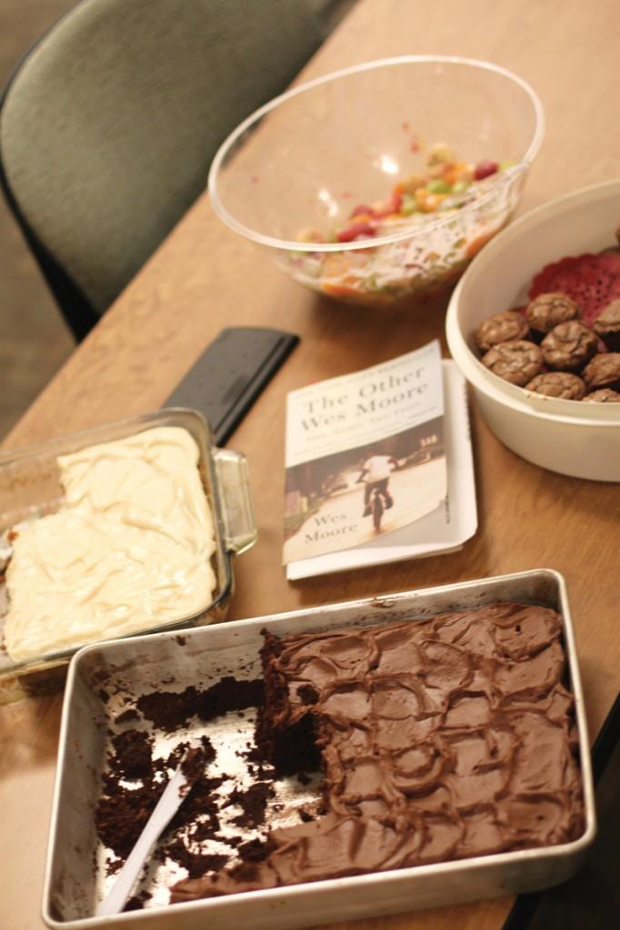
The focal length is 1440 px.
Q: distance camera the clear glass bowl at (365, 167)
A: 1.265 m.
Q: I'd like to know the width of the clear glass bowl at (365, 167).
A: 0.284 m.
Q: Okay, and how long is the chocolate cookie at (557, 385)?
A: 0.040 m.
